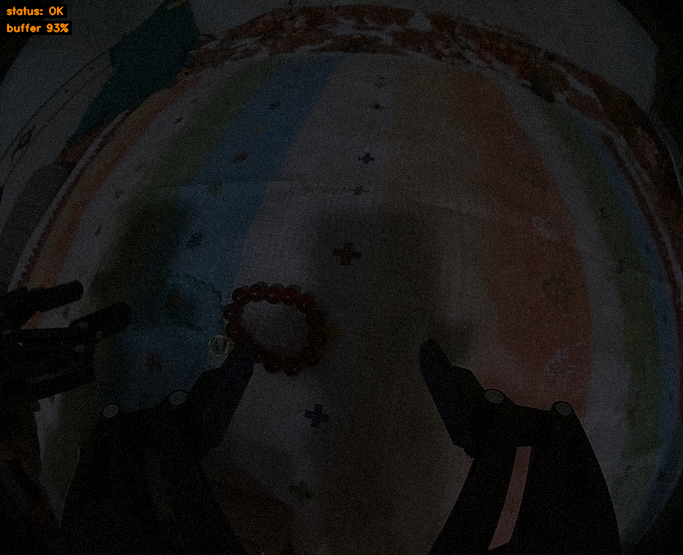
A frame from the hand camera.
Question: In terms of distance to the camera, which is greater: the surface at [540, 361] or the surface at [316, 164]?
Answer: surface at [316, 164]

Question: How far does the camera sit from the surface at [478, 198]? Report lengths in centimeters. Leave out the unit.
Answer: 20.9

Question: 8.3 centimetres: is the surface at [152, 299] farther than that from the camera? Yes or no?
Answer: Yes

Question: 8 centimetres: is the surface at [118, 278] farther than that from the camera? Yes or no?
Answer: Yes

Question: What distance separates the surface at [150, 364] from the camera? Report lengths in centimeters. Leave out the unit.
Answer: 16.8

